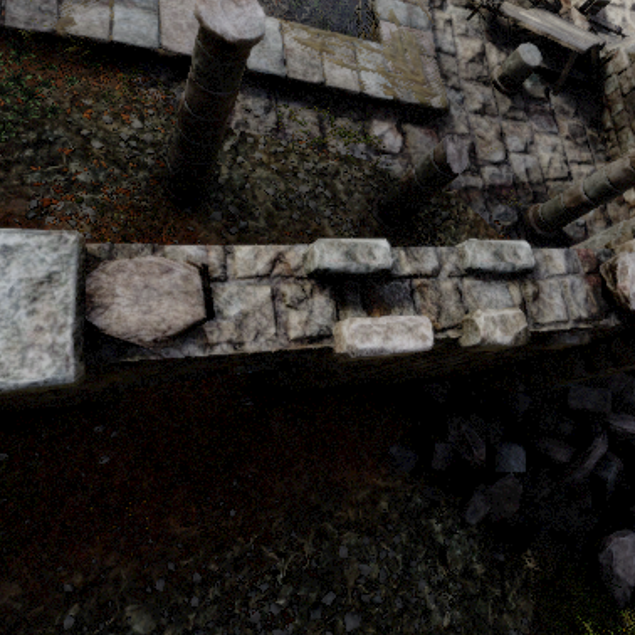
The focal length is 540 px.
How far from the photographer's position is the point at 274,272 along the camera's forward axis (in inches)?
141

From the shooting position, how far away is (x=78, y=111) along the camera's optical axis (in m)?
7.91

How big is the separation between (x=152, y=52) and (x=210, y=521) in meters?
6.84

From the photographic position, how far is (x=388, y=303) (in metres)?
3.76

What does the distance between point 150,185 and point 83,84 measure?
6.10 feet

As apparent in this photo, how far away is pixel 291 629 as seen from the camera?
268 inches

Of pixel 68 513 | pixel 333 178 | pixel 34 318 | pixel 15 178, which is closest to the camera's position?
pixel 34 318

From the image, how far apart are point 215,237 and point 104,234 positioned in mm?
1454

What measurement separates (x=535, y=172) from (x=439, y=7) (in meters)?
4.26

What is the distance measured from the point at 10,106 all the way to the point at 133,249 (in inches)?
227

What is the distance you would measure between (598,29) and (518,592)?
1343 cm

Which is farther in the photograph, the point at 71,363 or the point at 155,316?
the point at 155,316

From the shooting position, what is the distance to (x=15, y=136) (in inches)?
295

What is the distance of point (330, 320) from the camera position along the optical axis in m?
3.60

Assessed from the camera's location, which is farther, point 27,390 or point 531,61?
point 531,61

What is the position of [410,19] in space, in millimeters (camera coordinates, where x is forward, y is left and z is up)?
(10371, -1928, 6144)

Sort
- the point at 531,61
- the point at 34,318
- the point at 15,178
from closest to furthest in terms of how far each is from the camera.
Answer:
1. the point at 34,318
2. the point at 15,178
3. the point at 531,61

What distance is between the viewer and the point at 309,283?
11.9 feet

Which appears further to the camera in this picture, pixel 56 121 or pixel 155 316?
pixel 56 121

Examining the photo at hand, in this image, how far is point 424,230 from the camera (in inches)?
371

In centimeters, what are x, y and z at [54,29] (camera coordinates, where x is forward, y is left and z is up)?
(786, 374, 419)

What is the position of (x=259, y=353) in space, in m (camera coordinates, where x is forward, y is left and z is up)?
(3.48, 0.34, -0.21)

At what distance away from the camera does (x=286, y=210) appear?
859 cm
